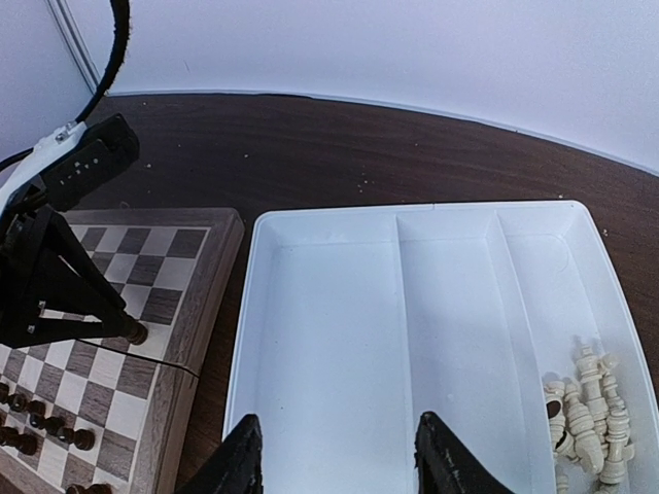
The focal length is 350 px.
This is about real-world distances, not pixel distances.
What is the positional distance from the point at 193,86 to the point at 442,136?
432mm

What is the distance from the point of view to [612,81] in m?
0.29

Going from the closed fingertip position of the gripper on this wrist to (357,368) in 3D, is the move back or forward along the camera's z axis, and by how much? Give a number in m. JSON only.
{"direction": "forward", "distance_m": 0.131}

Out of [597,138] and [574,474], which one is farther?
[597,138]

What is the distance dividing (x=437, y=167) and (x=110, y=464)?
37.8cm

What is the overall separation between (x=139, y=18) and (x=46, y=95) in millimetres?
283

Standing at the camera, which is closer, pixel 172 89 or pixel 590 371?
pixel 590 371

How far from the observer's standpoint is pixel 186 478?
185 mm

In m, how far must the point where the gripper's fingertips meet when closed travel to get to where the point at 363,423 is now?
0.12

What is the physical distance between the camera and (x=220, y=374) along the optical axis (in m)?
0.23

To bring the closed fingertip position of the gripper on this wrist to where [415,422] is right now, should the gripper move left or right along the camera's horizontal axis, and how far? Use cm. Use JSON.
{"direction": "right", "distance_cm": 4.9}

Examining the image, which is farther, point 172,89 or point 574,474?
point 172,89

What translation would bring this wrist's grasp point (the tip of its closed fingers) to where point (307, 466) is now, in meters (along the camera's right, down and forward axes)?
(-0.018, 0.083, 0.093)

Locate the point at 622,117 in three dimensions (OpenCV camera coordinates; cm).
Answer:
(35.5, -15.5, 31.0)

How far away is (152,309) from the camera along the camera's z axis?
0.24 m

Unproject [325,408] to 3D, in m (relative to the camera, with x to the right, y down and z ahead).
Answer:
(-0.006, 0.106, 0.208)

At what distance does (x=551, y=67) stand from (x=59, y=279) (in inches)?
18.96

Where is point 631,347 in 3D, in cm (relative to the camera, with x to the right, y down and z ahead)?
(20.1, 7.0, 16.9)

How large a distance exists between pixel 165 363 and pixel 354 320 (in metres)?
0.14

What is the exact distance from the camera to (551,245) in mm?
260

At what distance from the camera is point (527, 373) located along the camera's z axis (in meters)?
0.19

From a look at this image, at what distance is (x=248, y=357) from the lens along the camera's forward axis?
21.3 centimetres

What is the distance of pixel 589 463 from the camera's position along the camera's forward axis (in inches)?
5.60

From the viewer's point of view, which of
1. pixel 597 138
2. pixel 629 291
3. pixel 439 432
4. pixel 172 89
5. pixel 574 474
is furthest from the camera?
pixel 172 89

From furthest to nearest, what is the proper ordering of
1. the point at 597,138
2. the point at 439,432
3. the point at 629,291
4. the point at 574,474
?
1. the point at 597,138
2. the point at 629,291
3. the point at 574,474
4. the point at 439,432

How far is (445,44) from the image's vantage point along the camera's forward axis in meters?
0.35

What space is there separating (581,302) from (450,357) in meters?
0.12
